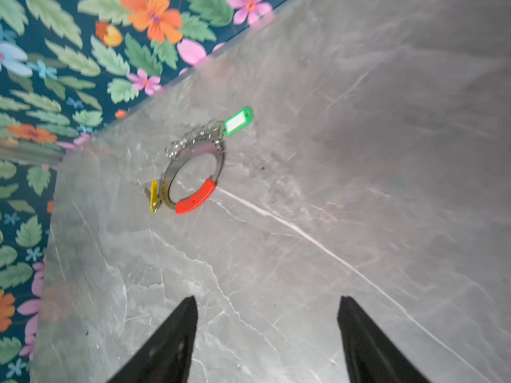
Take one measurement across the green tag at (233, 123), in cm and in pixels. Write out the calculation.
Physical size ≈ 4.9 cm
Opposite edges: (223, 131), (252, 111)
Size in the image = √((252 - 223)² + (131 - 111)²) = 35 px
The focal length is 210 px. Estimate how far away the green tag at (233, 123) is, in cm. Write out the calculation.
Distance = focal length · physical size / size in the image = 210 · 4.9 / 35 = 29.4 cm
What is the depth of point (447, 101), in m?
0.177
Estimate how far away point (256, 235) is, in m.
0.247
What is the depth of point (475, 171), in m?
0.161
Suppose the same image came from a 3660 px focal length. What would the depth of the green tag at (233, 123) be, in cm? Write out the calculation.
Distance = focal length · physical size / size in the image = 3660 · 4.9 / 35 = 512.4 cm
